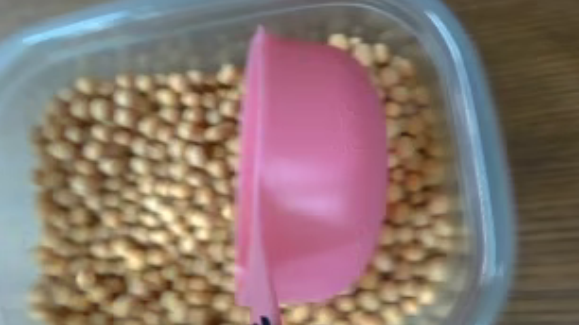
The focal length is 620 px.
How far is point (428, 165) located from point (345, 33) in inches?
1.88

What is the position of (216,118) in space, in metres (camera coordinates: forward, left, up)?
(0.212, 0.025, 0.016)

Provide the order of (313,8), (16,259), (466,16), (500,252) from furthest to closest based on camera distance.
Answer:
1. (466,16)
2. (16,259)
3. (313,8)
4. (500,252)

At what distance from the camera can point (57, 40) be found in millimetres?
184

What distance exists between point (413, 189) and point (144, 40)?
94 mm

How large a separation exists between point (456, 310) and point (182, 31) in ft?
0.360

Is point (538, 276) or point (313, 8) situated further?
point (538, 276)

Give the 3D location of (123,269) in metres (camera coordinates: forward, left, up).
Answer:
(0.208, 0.056, -0.036)

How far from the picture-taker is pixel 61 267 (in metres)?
0.206

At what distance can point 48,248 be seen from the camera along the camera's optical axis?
0.207m

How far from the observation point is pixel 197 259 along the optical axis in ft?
0.676

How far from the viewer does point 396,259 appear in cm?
18.8

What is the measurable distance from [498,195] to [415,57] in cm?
4.9

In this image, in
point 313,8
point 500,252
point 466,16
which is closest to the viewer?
point 500,252

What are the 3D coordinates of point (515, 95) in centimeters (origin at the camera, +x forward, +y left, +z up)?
(21.9, -8.1, 2.4)

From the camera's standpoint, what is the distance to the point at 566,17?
0.217 metres

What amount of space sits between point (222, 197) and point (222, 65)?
45 mm

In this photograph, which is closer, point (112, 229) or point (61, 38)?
point (61, 38)

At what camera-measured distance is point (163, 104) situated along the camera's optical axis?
8.36 inches

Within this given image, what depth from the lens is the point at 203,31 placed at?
0.603 ft

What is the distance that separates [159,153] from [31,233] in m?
0.049

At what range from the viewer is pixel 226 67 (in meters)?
0.208

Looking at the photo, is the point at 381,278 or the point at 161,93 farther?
the point at 161,93
